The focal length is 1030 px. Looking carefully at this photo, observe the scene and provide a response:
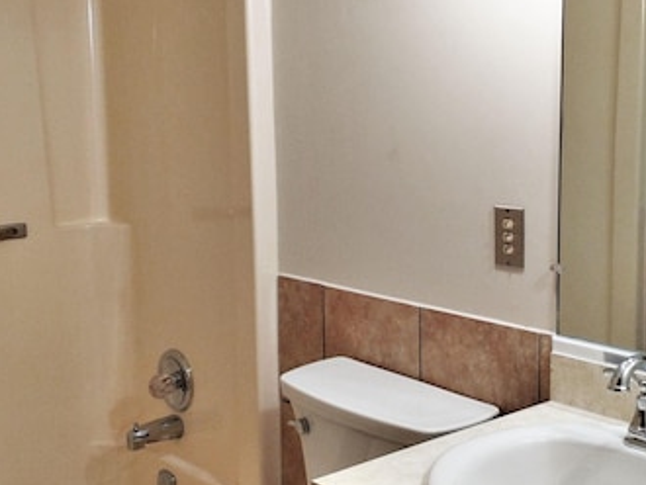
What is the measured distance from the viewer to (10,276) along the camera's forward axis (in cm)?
256

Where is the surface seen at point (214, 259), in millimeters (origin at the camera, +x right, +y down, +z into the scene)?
(-240, 37, 2302)

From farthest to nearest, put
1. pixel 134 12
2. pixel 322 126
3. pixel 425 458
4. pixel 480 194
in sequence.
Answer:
pixel 134 12, pixel 322 126, pixel 480 194, pixel 425 458

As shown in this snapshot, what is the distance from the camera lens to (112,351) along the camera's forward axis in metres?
2.69

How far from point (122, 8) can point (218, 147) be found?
54cm

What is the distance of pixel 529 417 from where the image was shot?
5.12 ft

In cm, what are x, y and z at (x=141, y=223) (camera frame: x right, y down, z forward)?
(-45, -5, 257)

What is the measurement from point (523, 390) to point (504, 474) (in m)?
0.28

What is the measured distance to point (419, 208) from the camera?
183 centimetres

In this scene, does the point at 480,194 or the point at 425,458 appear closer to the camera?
the point at 425,458

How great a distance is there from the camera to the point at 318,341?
208cm

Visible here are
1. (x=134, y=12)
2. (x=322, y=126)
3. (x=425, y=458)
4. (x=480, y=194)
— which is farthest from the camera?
(x=134, y=12)

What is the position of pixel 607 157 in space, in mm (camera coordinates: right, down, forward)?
(429, -128, 1534)

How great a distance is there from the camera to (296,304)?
6.96 ft

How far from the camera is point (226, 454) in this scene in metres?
2.32

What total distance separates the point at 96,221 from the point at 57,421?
52 centimetres

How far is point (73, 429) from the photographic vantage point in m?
2.66

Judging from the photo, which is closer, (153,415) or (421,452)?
(421,452)

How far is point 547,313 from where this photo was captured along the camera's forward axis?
163 centimetres

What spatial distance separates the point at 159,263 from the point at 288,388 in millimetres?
806

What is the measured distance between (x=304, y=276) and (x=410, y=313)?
12.6 inches

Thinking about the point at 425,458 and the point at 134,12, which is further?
the point at 134,12

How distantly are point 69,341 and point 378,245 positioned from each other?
3.51 feet
